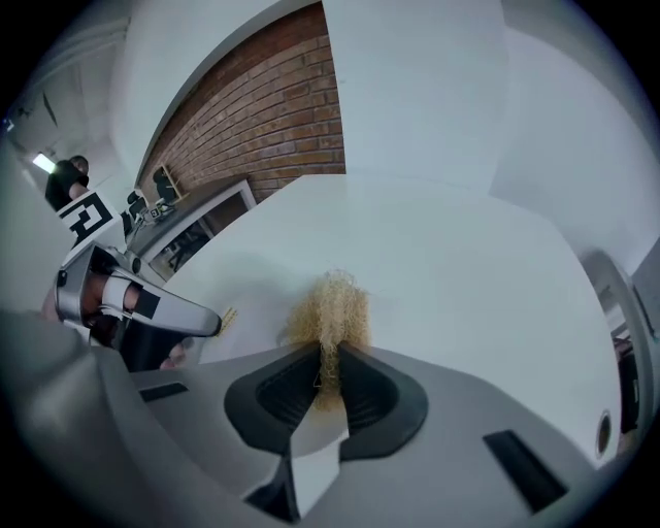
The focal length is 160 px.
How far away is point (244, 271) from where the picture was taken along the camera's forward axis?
0.194 meters

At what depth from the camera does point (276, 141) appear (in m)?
0.607

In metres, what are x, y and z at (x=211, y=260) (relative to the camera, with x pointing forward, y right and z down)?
(0.221, -0.198, -0.006)

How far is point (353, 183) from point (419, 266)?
0.290 metres

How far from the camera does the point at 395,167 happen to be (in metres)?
0.362

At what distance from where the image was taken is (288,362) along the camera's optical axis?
0.073 meters

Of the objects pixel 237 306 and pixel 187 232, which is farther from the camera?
pixel 187 232

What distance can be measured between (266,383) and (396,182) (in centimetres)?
42.9

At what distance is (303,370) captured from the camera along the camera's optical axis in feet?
0.266

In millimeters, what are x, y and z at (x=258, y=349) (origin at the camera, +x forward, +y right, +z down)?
(122, -65, 76)

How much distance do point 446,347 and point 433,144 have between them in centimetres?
42.4

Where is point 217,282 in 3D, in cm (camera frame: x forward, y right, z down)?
(18.7, -15.9, 2.5)

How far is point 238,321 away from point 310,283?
86 millimetres

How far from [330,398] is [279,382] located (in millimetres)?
62

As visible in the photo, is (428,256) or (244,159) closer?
(428,256)

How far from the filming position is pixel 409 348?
112mm

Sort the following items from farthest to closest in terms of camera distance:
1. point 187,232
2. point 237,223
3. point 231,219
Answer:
point 187,232 > point 231,219 > point 237,223

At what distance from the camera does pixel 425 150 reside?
29.8 cm

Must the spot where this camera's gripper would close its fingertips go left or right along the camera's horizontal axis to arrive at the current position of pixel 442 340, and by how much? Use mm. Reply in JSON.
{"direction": "right", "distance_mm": 103}

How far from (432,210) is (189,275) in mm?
431

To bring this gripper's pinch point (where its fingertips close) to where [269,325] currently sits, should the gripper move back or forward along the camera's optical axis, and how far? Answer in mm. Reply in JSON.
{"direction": "forward", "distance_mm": 31}

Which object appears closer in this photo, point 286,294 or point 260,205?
point 286,294

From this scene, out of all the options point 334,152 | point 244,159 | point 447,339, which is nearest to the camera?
point 447,339

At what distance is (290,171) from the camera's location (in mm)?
704

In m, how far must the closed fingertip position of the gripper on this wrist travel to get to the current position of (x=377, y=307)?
0.062

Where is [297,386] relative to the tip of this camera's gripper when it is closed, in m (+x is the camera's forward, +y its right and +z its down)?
(-0.032, -0.012, 0.016)

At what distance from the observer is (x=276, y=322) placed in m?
0.139
